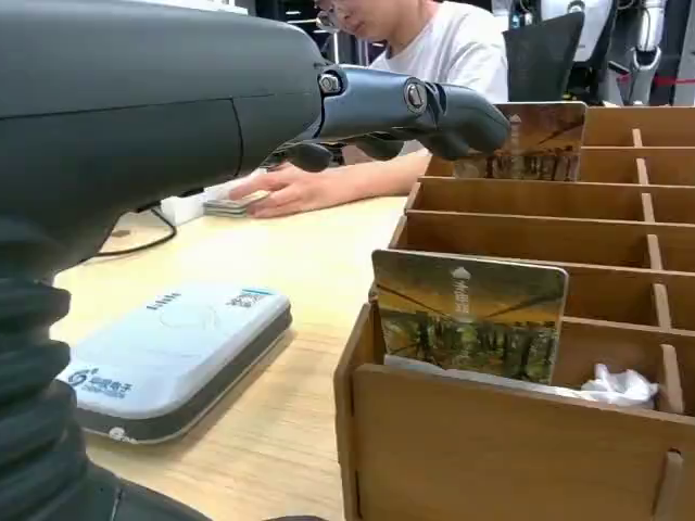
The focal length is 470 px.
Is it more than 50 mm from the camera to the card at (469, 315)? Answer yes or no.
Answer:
Yes
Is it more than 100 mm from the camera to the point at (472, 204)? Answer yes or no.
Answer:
Yes
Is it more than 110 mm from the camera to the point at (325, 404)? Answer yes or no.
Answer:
Yes
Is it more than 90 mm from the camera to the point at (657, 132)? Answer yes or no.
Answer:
Yes
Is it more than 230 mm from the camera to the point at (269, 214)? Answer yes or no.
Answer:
Yes
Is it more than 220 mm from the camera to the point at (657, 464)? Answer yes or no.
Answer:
No
